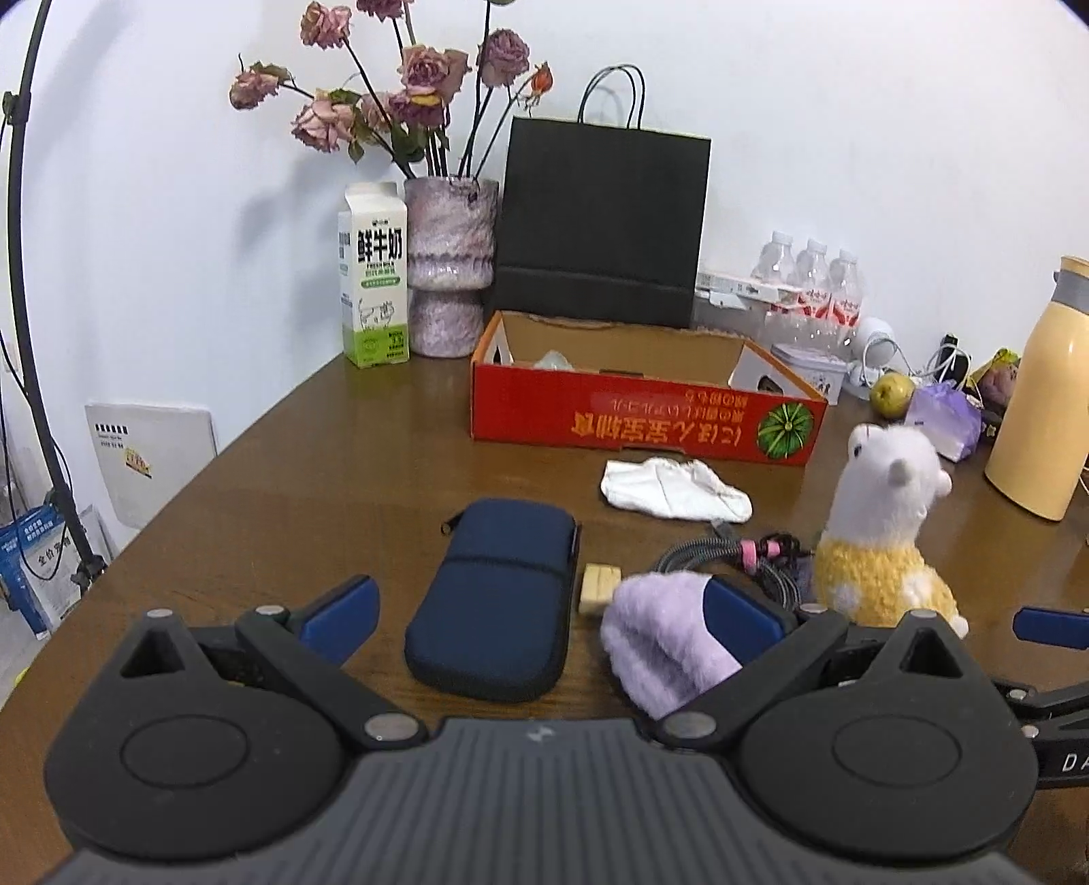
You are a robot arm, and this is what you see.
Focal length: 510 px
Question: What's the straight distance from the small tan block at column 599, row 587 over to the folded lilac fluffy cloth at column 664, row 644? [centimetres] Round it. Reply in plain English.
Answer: Between the small tan block at column 599, row 587 and the folded lilac fluffy cloth at column 664, row 644, the distance is 8 centimetres.

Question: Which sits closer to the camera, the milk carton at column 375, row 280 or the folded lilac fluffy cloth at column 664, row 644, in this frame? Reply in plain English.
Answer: Between the folded lilac fluffy cloth at column 664, row 644 and the milk carton at column 375, row 280, the nearer to the camera turns out to be the folded lilac fluffy cloth.

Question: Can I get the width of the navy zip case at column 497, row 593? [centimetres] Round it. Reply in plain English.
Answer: Measured across, the navy zip case at column 497, row 593 comes to 7 centimetres.

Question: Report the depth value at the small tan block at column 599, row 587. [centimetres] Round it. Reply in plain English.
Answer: Measured from the camera, the small tan block at column 599, row 587 is 27 centimetres away.

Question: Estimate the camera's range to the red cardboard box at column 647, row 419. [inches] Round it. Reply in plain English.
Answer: The distance between the lens and the red cardboard box at column 647, row 419 is 17 inches.

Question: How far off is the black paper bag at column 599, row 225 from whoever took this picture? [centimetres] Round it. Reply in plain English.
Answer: Seen from the camera, the black paper bag at column 599, row 225 lies at a depth of 58 centimetres.

